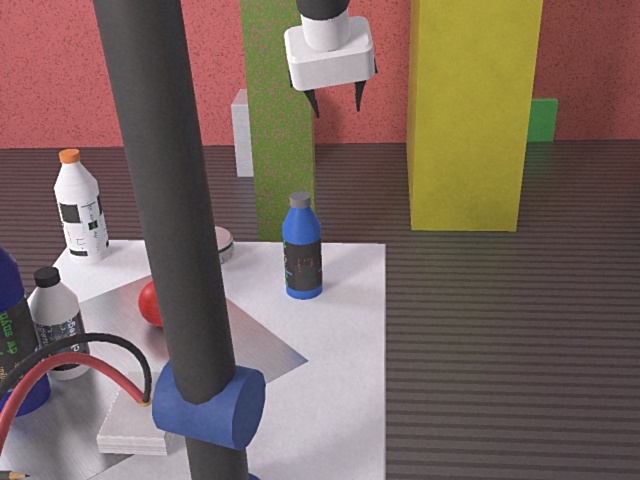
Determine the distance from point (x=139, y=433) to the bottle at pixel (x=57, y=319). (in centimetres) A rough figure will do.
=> 19
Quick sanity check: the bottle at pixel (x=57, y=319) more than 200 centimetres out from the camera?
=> no
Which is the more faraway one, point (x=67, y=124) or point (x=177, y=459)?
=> point (x=67, y=124)
